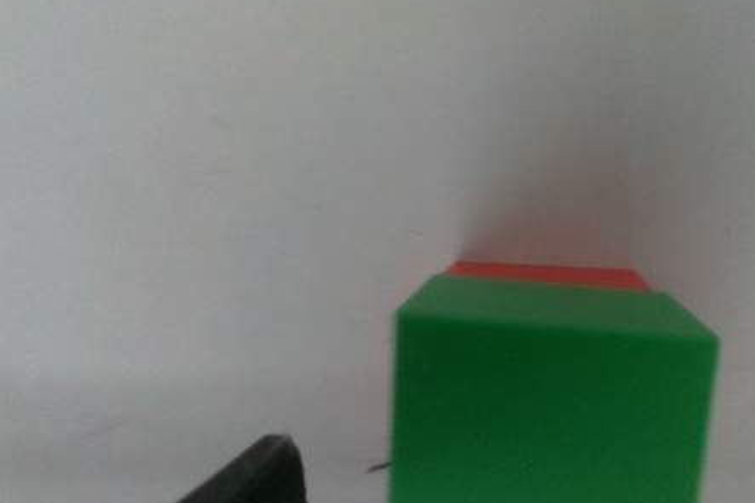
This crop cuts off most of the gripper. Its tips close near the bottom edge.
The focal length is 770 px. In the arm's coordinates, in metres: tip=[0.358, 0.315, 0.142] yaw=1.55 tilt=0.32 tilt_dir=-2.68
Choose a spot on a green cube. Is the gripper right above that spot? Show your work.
Green cube: pixel (553, 373)
Where the gripper would land: (545, 456)
Offset right in the image ~ 0.002 m
Offset up in the image ~ 0.015 m
Image right, in the arm's axes = (cos(yaw), sin(yaw)) = (cos(1.55), sin(1.55)) = (0.021, 1.000)
Image up, in the arm's axes = (-sin(yaw), cos(yaw)) = (-1.000, 0.021)
Move = offset right * image right + offset up * image up = 0.002 * (0.021, 1.000) + 0.015 * (-1.000, 0.021) = (-0.015, 0.002) m
Goal = tip + move = (0.358, 0.315) + (-0.015, 0.002) = (0.343, 0.317) m
Length of the move = sqrt((-0.015)**2 + 0.002**2) = 0.015 m
Lined up (within 0.02 m)? 0.015 < 0.02, so yes
